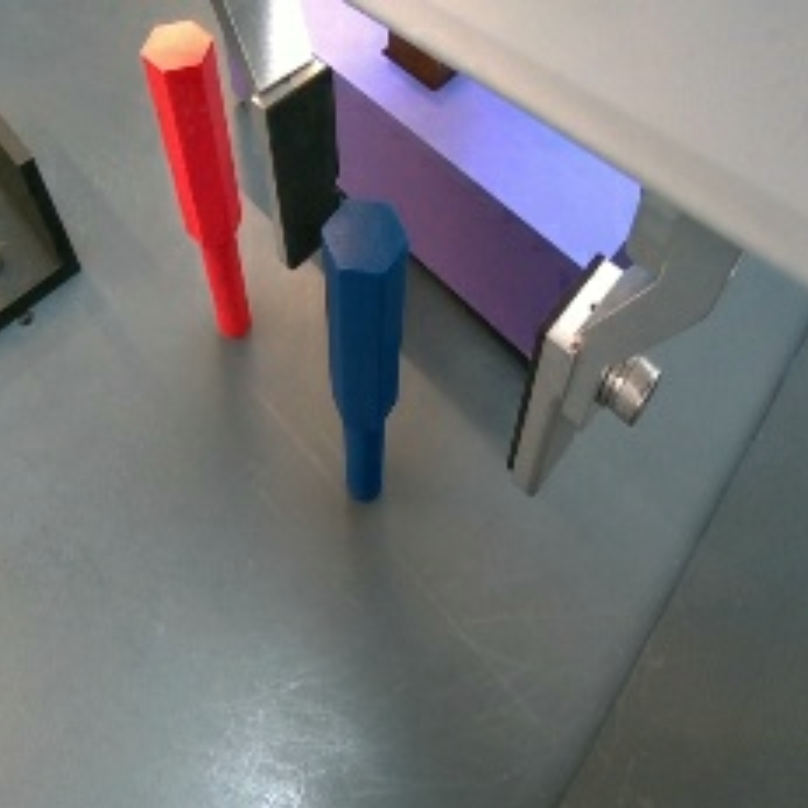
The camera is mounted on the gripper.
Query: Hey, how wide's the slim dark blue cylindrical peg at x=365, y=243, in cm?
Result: 1.9 cm
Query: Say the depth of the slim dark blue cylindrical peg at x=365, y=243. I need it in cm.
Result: 13.9 cm
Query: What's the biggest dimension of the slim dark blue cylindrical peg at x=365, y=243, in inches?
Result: 3.8 in
